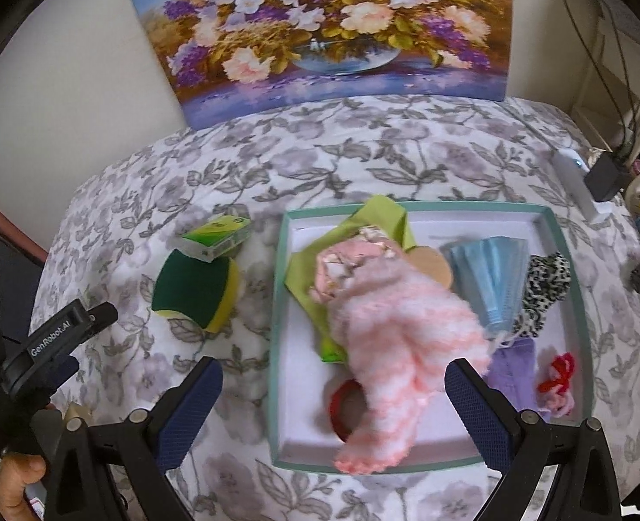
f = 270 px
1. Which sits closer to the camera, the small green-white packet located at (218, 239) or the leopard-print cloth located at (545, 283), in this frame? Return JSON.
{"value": "leopard-print cloth"}
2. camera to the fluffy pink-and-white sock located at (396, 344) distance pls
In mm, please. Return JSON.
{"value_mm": 160}
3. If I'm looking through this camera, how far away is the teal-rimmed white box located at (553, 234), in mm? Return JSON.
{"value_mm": 209}
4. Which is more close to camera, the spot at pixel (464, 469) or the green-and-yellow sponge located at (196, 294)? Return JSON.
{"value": "spot at pixel (464, 469)"}
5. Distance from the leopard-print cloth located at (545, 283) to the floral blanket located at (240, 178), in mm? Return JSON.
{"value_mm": 362}
